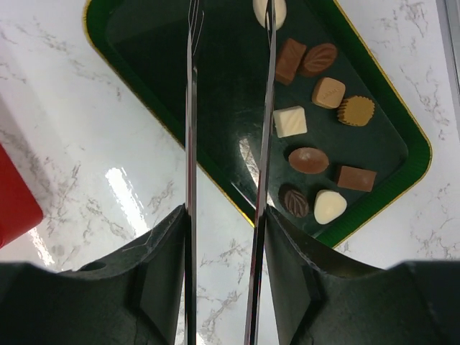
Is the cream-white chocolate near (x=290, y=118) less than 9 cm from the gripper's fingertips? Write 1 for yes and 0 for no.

0

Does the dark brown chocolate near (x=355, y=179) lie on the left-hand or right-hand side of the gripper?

Right.

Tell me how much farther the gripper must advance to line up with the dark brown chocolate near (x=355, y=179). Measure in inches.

3.5 in.

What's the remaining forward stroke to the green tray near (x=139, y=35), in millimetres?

177 mm along the approach axis.

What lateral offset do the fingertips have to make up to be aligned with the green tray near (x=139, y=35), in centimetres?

About 7.7 cm to the left.

